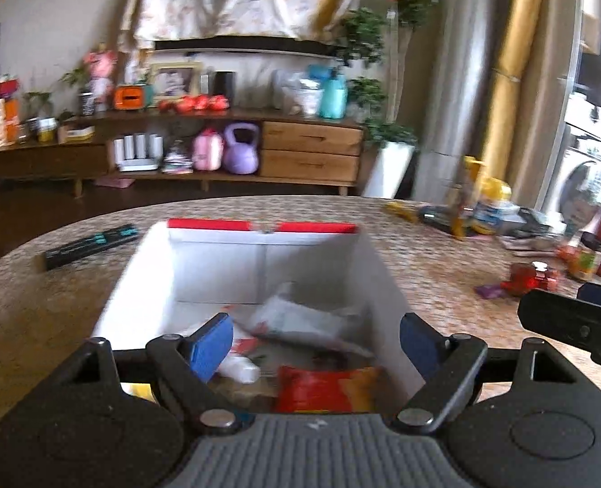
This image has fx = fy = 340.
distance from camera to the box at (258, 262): 36 cm
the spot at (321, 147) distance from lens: 165 cm
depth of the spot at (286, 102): 162 cm
